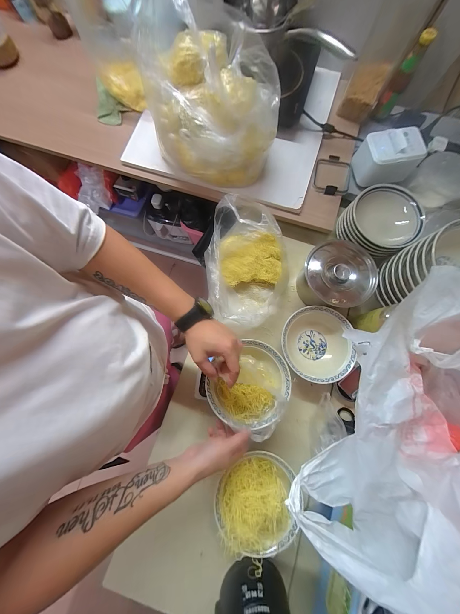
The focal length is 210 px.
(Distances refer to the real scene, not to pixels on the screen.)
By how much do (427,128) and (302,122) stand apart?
363 millimetres

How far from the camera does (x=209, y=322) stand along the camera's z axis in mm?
379

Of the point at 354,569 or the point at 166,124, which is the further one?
the point at 166,124

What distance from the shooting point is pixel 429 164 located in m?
0.580

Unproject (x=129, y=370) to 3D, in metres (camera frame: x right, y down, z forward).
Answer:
(-0.150, 0.095, 0.315)

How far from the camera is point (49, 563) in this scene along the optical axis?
0.239 m

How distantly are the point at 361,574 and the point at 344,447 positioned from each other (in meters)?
0.136

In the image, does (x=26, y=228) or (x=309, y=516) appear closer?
(x=26, y=228)

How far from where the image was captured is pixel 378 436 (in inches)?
12.48

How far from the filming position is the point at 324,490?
13.08 inches

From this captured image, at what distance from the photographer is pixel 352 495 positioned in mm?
336

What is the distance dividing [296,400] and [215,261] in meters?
0.425

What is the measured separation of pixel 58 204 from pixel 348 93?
0.830 metres

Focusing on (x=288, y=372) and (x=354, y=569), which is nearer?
(x=354, y=569)

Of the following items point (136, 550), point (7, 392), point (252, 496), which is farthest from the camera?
point (136, 550)

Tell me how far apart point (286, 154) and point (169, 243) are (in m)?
0.963

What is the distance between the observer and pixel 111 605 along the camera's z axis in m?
1.164

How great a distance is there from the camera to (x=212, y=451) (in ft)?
1.237

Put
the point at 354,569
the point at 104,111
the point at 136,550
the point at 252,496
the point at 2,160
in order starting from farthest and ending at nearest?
the point at 104,111, the point at 136,550, the point at 252,496, the point at 354,569, the point at 2,160

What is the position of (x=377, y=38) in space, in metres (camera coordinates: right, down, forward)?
(0.410, -0.744, 0.586)

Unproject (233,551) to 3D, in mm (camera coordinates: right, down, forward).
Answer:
(6, 484, 419)

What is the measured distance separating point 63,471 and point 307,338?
54.1 cm

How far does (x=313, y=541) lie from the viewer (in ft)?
0.958
